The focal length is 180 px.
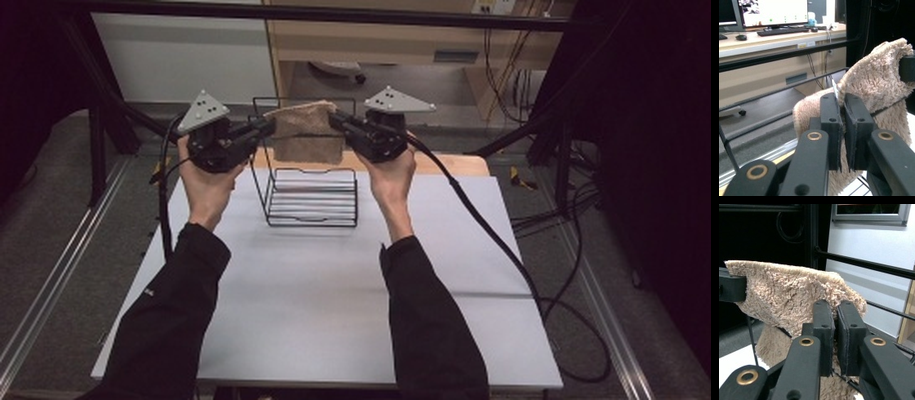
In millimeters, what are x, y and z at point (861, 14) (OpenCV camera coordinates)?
(335, -628, 1318)

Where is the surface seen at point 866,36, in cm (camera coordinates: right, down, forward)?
(38.0, -47.3, 135.1)

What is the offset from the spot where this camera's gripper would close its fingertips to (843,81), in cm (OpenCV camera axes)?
(0.5, -1.8, 0.1)

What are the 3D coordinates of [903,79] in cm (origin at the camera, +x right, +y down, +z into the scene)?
(8.1, -1.7, 16.4)

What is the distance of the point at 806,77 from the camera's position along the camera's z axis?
5.384 ft

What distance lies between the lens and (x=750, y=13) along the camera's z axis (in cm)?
147.2

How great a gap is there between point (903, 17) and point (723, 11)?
4.494ft

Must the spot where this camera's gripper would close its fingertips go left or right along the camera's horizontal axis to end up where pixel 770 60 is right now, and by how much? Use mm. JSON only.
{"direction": "left", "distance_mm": 274}

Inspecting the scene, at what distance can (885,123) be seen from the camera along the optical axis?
16.5cm

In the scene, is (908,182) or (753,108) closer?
(908,182)

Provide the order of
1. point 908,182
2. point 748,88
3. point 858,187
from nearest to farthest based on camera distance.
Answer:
point 908,182 → point 858,187 → point 748,88

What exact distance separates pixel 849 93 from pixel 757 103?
194.1 cm

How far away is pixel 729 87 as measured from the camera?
127.6 cm

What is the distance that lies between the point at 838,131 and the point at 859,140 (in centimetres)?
1.0

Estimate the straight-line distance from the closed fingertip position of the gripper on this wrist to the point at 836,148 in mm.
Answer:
35

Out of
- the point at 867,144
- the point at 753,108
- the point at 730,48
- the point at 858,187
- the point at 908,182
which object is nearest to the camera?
the point at 908,182

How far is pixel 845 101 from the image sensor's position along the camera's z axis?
10.6cm

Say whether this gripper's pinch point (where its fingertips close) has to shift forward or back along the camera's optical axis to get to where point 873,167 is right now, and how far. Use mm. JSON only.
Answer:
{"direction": "back", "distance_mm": 40}

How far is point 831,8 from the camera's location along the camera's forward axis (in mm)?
2355

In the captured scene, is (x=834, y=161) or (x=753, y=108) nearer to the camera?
(x=834, y=161)

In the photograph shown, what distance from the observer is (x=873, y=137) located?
0.070 meters

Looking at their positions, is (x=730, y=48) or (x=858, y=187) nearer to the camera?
(x=858, y=187)

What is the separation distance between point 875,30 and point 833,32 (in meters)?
0.376

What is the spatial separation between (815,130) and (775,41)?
135.5 centimetres

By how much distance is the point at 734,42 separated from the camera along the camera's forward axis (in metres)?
1.243

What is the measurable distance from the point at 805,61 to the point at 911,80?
1.450m

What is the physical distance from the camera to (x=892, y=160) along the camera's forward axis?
0.057 meters
